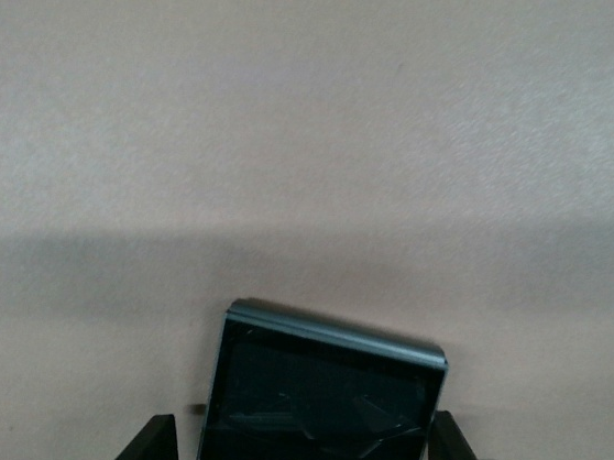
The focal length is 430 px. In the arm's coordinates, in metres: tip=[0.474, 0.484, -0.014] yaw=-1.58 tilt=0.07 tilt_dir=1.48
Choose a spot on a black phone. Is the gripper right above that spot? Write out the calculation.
Black phone: at (318, 441)
Where the gripper would land: (302, 420)
Error right in the picture ≈ 0.008 m
Error up in the picture ≈ 0.007 m (as if seen from straight overhead; perspective puts the point's pixel below the landing spot)
Picture right, in the arm's axes = (cos(yaw), sin(yaw)) = (cos(-1.58), sin(-1.58)) = (-0.009, -1.000)
Picture up, in the arm's axes = (-sin(yaw), cos(yaw)) = (1.000, -0.009)
Move = error right * picture right + error up * picture up = 0.008 * (-0.009, -1.000) + 0.007 * (1.000, -0.009) = (0.007, -0.008) m
Target = tip + move = (0.474, 0.484) + (0.007, -0.008) = (0.481, 0.476) m
Distance to move = sqrt(0.007^2 + (-0.008)^2) = 0.011 m
Lined up (within 0.02 m)? 0.011 < 0.02, so yes
